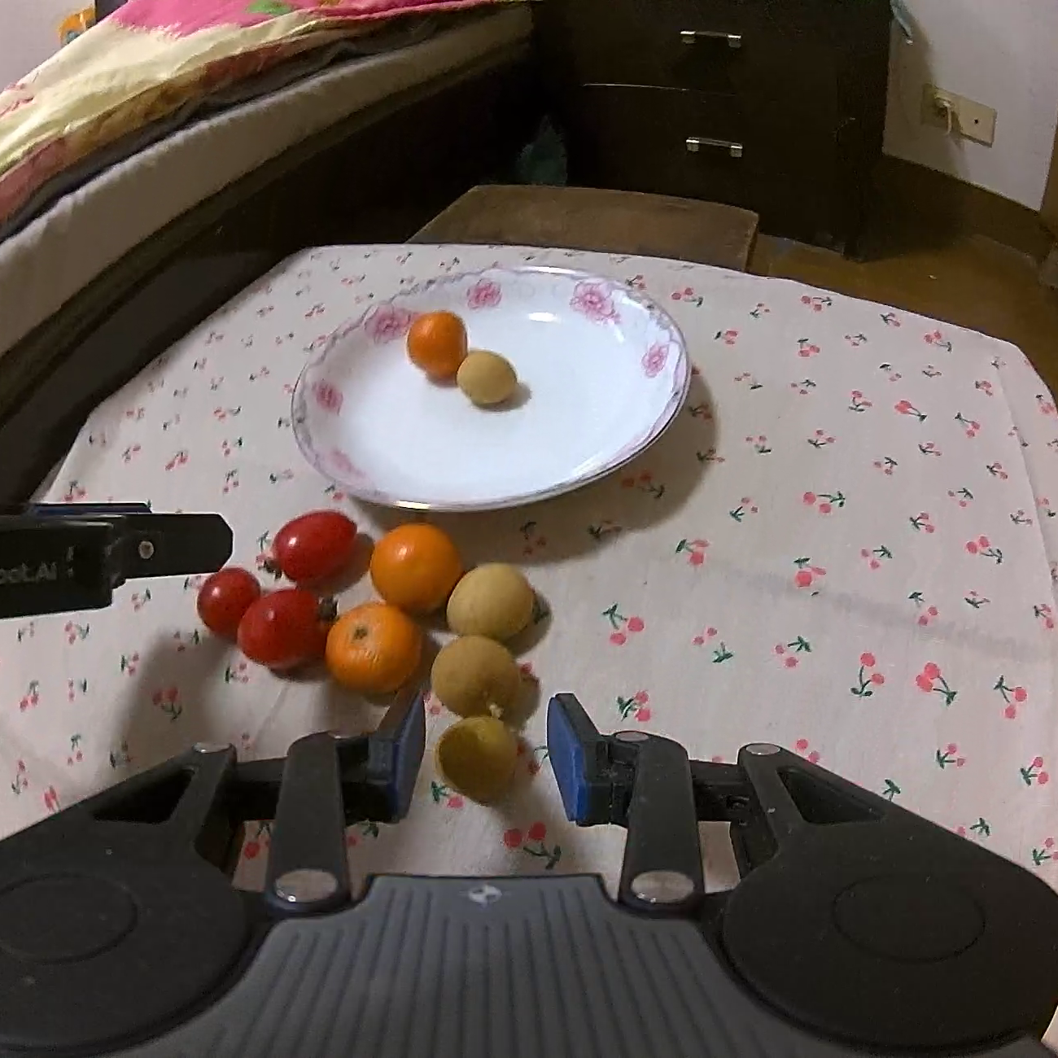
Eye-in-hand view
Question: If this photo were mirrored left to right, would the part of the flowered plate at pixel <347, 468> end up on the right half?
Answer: yes

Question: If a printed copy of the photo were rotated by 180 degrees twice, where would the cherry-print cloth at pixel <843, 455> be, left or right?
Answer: right

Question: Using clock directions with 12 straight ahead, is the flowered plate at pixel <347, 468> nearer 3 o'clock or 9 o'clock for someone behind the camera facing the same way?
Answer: 9 o'clock

